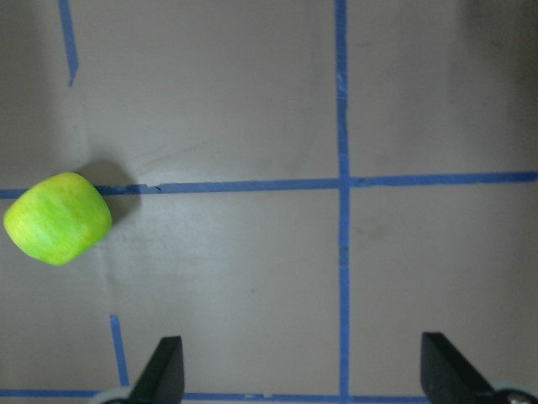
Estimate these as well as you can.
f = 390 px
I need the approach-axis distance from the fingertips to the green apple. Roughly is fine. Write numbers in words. seventeen centimetres
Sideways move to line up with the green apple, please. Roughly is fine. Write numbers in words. left by nineteen centimetres
